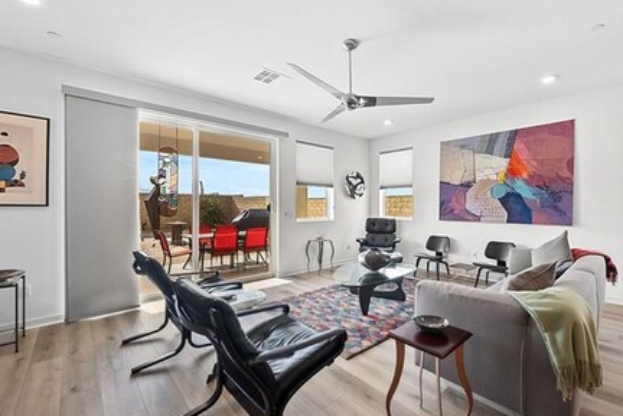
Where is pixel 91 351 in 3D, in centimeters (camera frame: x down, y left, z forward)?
(122, 181, 313)

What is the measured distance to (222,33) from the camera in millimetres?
2922

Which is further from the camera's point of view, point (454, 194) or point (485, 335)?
point (454, 194)

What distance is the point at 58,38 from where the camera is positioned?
3272 mm

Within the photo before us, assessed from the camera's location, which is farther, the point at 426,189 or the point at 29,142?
the point at 426,189

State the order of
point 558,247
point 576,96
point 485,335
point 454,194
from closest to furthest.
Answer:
point 485,335, point 558,247, point 576,96, point 454,194

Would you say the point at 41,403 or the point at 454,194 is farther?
the point at 454,194

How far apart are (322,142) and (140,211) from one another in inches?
126

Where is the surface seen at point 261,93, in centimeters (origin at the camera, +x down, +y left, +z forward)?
(-157, 59, 437)

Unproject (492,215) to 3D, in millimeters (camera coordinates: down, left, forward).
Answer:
(123, -2980, 4623)

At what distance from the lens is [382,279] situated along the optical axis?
3.49m

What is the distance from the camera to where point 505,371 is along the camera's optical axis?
168cm

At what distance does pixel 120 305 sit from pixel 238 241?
1731 mm

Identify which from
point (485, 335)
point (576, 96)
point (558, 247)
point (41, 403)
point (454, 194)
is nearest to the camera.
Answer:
point (485, 335)

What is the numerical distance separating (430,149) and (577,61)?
288 centimetres

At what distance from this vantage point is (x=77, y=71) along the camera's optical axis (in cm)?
389

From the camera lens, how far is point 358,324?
331cm

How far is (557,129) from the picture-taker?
12.5 ft

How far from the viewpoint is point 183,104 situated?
4.55m

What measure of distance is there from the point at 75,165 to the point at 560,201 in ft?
19.6

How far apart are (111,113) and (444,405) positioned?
14.6 ft

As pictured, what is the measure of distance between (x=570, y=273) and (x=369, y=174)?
5.01 metres

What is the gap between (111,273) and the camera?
4125 millimetres
